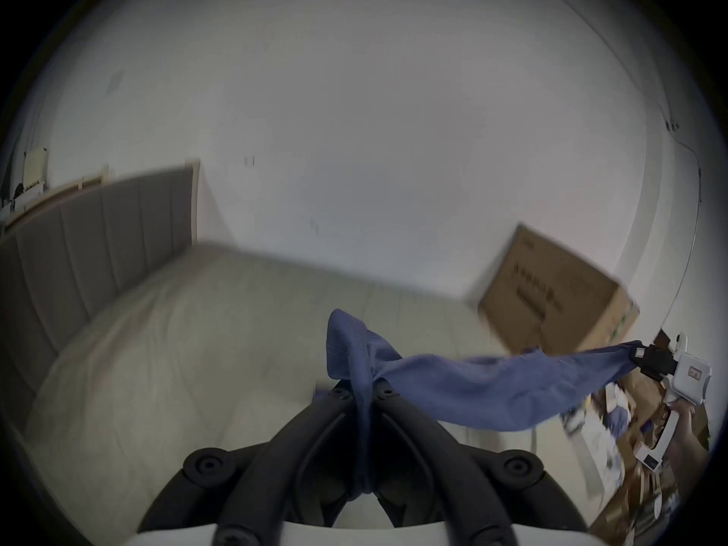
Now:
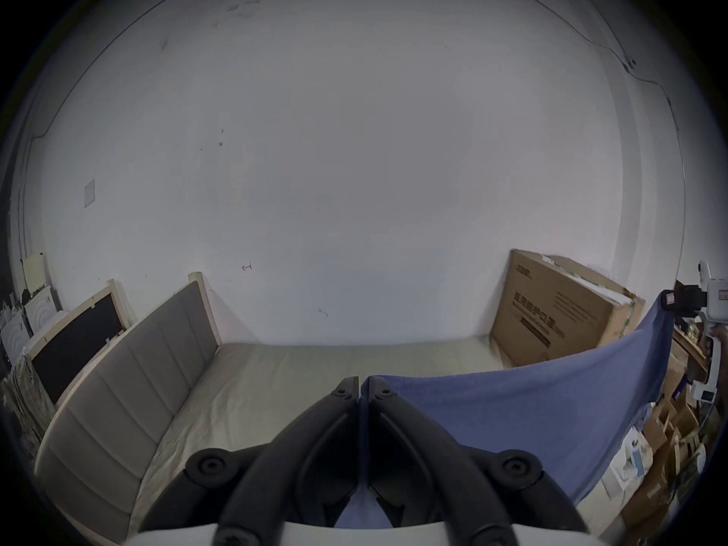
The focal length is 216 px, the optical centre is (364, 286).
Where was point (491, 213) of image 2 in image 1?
[508, 178]
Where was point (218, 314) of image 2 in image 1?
[202, 208]
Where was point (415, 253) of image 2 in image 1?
[426, 188]
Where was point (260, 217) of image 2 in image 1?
[281, 112]
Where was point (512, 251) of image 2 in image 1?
[519, 225]
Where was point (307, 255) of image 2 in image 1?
[316, 159]
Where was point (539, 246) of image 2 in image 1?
[545, 231]
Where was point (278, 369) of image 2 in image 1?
[248, 271]
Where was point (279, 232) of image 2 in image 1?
[295, 130]
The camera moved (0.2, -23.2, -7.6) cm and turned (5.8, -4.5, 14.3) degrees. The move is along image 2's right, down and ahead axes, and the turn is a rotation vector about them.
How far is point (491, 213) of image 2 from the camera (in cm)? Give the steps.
Match in image 1: (508, 178)
Lens distortion: too large to triangulate
Depth by eye ≈ 83.5 cm
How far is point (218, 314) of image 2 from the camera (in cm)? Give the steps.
Match in image 1: (202, 208)
Lens distortion: too large to triangulate
Depth by eye ≈ 93.1 cm
